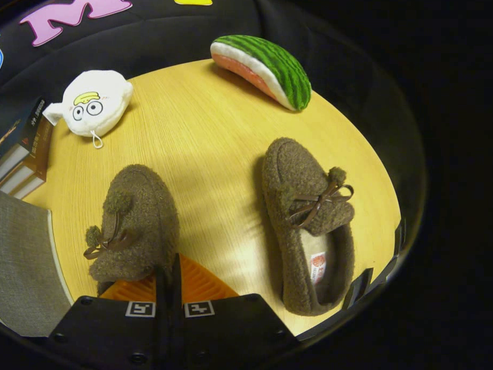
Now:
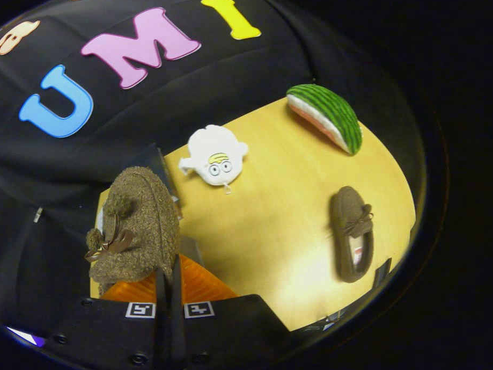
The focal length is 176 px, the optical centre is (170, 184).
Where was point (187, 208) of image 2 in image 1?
[52, 169]
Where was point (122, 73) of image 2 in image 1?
[39, 33]
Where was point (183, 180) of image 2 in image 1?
[61, 136]
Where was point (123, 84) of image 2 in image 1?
[35, 42]
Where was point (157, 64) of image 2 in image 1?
[77, 22]
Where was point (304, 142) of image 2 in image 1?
[223, 91]
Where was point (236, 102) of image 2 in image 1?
[154, 59]
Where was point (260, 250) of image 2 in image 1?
hidden
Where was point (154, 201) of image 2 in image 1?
moved
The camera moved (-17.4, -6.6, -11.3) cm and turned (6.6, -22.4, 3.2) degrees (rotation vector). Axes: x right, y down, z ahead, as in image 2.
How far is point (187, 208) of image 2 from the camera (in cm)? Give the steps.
Match in image 1: (52, 169)
Lens distortion: too large to triangulate
Estimated depth ~ 53.4 cm
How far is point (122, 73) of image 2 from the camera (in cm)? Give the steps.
Match in image 1: (39, 33)
Lens distortion: too large to triangulate
Estimated depth ~ 52.1 cm
